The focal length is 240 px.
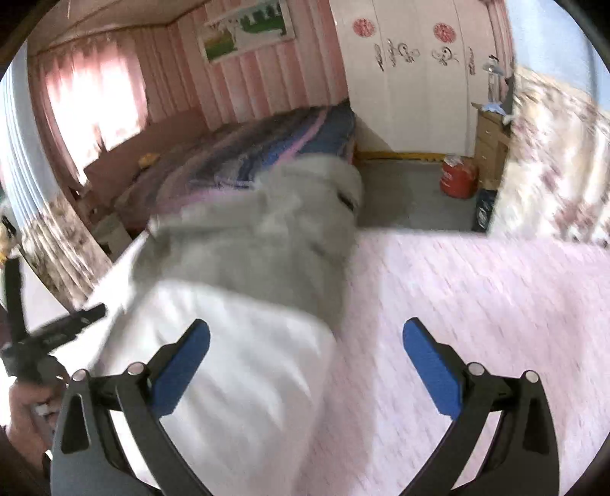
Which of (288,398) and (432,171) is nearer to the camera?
(288,398)

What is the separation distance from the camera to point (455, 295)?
0.693ft

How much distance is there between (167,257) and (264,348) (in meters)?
0.189

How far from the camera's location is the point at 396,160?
2.171 meters

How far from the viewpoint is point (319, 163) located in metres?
0.298

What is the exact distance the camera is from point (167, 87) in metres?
2.261

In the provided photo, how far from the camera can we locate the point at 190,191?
4.430ft

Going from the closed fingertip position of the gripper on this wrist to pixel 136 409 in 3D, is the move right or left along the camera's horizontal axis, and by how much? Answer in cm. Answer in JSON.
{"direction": "left", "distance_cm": 4.9}

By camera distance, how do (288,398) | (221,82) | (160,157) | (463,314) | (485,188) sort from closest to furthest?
(288,398) < (463,314) < (485,188) < (160,157) < (221,82)

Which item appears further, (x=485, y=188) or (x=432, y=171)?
(x=432, y=171)

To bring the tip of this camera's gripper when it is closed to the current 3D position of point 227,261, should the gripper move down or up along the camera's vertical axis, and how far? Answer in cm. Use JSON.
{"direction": "up", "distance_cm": 2.5}

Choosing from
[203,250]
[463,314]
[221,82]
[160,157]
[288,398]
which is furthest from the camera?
[221,82]

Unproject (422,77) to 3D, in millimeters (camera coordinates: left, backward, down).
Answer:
(-1092, -1543, -1625)

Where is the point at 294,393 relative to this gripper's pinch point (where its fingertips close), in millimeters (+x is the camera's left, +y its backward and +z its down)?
(8, -5, 57)

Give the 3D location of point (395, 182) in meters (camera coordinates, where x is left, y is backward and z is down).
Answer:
(-0.772, -1.855, -0.587)

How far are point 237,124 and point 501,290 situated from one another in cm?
323.4

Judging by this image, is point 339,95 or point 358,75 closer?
point 358,75

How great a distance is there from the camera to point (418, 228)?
4.569 feet

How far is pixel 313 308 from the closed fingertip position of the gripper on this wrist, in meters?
0.064

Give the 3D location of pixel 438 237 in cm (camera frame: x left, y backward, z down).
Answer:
(-17.8, -27.9, -1.7)

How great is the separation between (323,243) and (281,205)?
0.063 meters

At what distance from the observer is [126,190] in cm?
176.7

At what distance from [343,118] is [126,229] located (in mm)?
2301

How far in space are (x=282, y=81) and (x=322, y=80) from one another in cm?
52.3

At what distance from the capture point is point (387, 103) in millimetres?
1854

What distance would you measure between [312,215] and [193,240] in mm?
151

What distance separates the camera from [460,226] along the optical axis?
52.04 inches
